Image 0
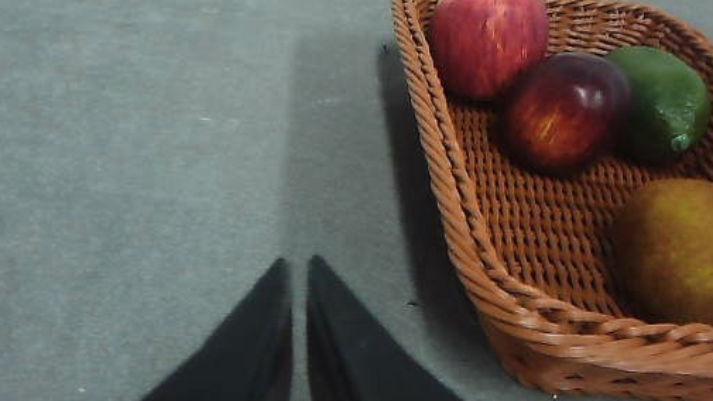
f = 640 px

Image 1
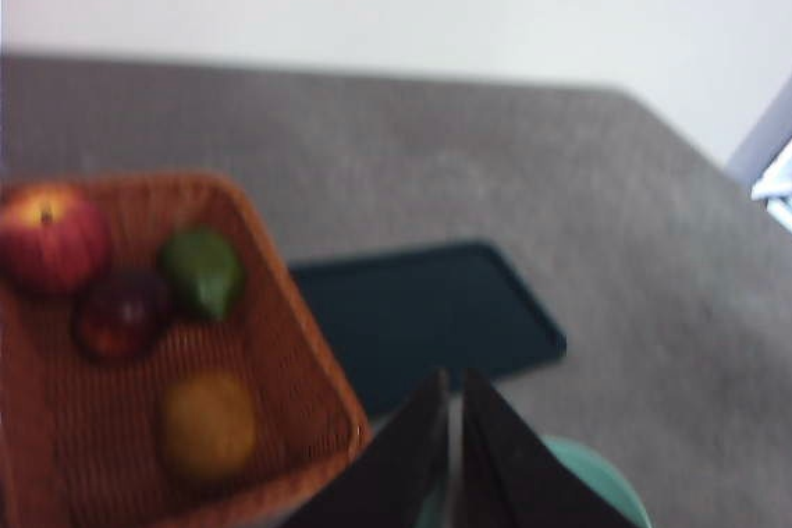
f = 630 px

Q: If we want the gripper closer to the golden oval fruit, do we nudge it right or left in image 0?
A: right
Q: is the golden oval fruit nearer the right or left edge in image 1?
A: left
